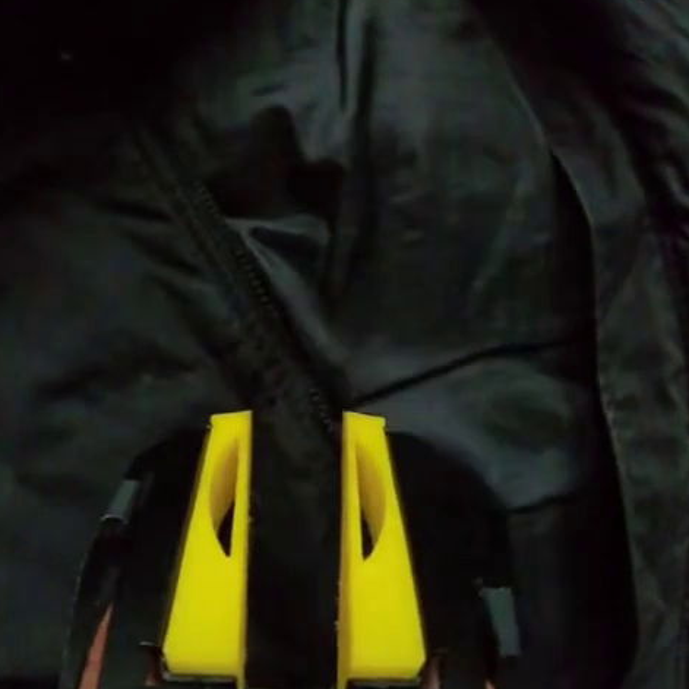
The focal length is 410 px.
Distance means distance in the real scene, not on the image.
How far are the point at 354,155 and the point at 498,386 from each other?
91 mm

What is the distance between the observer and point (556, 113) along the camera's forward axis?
0.495 ft

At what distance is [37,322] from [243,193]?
0.09m

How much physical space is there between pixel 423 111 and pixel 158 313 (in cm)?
12.0

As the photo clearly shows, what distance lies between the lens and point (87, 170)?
14.0cm

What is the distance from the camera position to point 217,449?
9.6 cm

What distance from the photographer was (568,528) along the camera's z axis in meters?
0.13

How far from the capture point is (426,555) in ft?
0.25

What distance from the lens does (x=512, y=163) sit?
0.471ft

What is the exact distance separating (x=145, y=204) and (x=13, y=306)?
2.65 inches

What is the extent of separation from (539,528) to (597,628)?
56mm

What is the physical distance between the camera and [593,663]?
12.0 centimetres

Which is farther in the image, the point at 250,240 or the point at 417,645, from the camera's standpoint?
the point at 250,240

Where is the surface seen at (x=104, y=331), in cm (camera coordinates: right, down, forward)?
(-8.4, -0.7, 13.1)

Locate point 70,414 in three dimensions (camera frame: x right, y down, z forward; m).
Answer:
(-0.099, 0.022, 0.127)

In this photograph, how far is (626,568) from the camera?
0.13m

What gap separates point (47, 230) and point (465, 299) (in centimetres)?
16.0

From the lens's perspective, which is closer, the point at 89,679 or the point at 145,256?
the point at 89,679

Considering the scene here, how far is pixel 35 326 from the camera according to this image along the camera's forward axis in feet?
0.42

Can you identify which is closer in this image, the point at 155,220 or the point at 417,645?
the point at 417,645

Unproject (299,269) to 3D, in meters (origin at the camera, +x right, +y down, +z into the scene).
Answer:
(-0.015, -0.025, 0.137)
